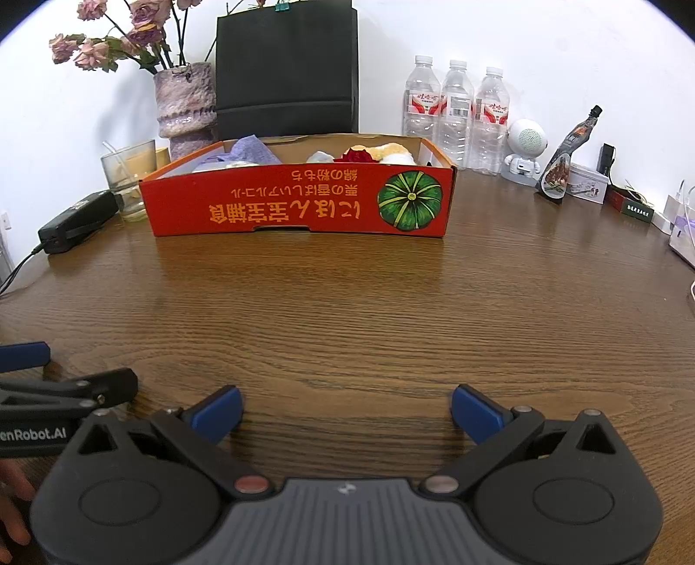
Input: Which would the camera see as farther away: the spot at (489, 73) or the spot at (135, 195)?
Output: spot at (489, 73)
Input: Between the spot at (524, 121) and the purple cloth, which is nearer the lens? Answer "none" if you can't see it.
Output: purple cloth
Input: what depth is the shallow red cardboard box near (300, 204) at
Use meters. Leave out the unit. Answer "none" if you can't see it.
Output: 0.285
